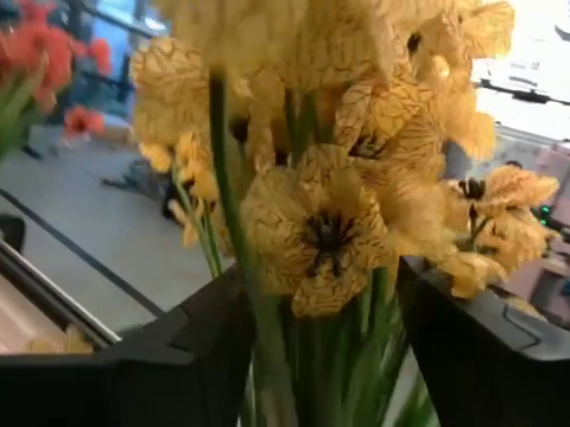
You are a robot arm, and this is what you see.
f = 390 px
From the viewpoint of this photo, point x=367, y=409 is 0.10 m away.
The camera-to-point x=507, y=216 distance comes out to 0.10 m.
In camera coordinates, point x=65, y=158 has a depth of 4.00 m.
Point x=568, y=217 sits 2.63 m from the camera.
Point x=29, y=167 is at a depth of 3.40 m.
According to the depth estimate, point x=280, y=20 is 0.08 m from the camera.
